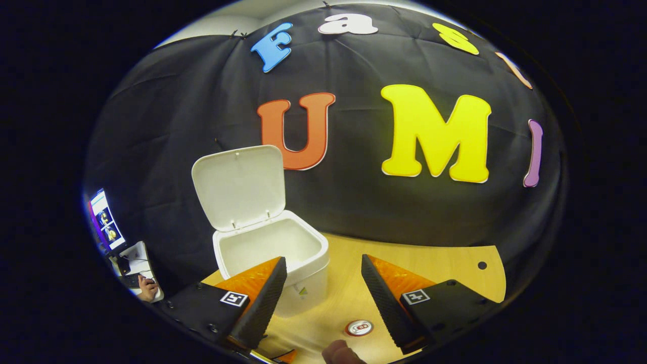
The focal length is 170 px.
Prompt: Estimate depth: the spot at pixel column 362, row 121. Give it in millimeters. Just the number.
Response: 446

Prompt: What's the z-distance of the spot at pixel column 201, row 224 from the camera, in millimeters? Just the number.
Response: 611

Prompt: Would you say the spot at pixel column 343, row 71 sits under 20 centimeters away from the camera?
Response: No.

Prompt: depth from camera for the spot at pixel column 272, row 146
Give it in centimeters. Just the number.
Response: 34.4

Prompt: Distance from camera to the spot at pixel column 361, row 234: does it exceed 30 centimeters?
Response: Yes.

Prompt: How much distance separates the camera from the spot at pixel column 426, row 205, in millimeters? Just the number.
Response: 447

